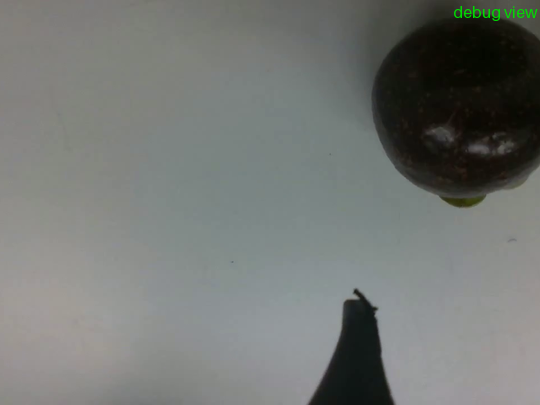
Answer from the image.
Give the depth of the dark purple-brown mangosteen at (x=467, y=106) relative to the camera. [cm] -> The dark purple-brown mangosteen at (x=467, y=106) appears at a camera distance of 15.9 cm.
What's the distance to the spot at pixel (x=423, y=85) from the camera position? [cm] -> Along the camera's viewing axis, the spot at pixel (x=423, y=85) is 16.5 cm out.
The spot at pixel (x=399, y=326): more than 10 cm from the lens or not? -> yes
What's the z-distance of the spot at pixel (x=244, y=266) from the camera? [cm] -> The spot at pixel (x=244, y=266) is at a depth of 22.6 cm.
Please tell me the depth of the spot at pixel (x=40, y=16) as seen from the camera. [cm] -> The z-distance from the camera to the spot at pixel (x=40, y=16) is 20.4 cm.
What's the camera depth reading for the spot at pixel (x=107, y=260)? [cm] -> The camera sees the spot at pixel (x=107, y=260) at a depth of 22.6 cm.
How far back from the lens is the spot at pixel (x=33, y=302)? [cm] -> From the viewpoint of this photo, the spot at pixel (x=33, y=302) is 23.1 cm away.
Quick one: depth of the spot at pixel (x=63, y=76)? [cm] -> The spot at pixel (x=63, y=76) has a depth from the camera of 20.9 cm.
